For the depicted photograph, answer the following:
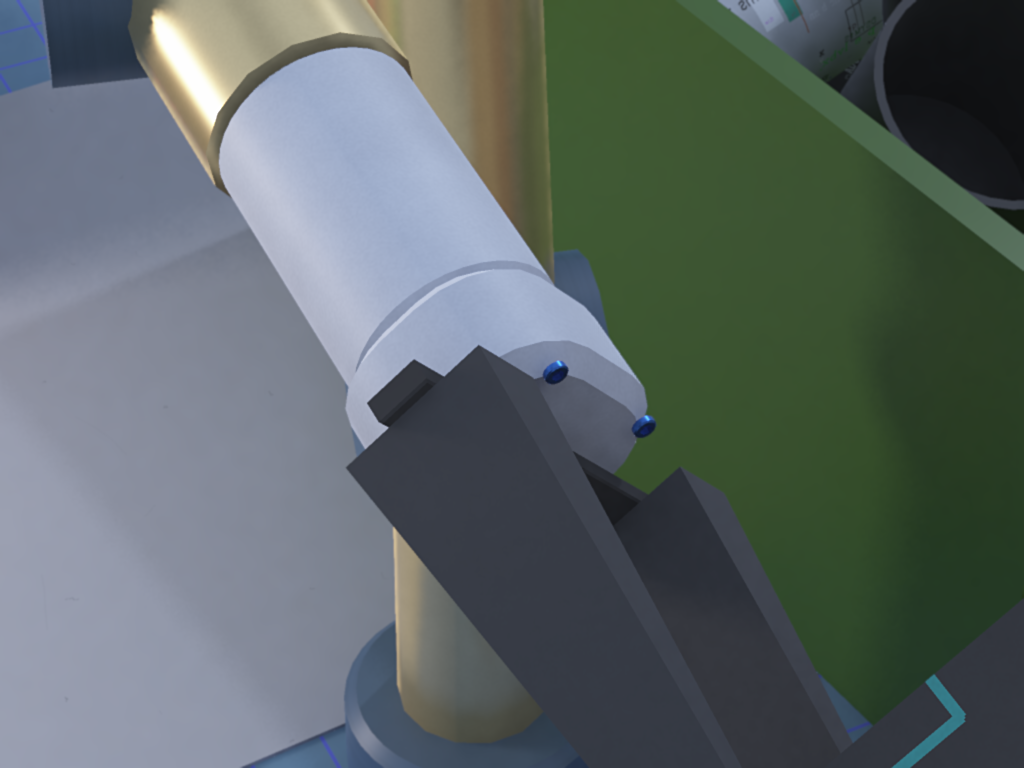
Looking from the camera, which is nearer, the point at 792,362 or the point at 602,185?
the point at 792,362

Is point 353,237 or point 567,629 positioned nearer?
point 567,629

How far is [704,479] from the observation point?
99.3 cm

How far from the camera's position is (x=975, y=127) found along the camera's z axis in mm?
1038

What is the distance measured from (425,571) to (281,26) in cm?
29.2

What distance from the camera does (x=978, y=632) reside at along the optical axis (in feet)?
2.899

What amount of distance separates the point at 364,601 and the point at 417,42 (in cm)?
29.1

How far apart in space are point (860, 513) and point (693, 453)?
0.093 meters

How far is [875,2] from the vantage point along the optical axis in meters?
1.038

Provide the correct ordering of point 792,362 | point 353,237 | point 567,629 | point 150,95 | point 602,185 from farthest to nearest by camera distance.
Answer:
1. point 150,95
2. point 602,185
3. point 792,362
4. point 353,237
5. point 567,629

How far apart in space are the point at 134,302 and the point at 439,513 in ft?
2.058

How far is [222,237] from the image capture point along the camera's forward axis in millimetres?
1151

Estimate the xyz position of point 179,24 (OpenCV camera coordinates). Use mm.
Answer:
(-71, -77, 615)

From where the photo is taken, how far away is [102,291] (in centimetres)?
112.5

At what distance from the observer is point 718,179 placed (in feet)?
2.985

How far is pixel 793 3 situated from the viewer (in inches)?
40.18

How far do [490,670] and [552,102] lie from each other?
0.209 metres

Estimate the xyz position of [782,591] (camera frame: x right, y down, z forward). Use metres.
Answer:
(0.092, 0.071, 0.977)

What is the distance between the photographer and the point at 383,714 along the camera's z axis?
3.005 ft

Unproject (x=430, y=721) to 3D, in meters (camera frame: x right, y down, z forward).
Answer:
(-0.026, 0.107, 0.907)

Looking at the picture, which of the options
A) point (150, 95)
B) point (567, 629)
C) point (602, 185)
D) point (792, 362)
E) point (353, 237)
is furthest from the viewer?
point (150, 95)

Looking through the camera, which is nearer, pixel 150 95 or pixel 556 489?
pixel 556 489

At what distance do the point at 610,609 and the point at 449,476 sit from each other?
4.1 cm
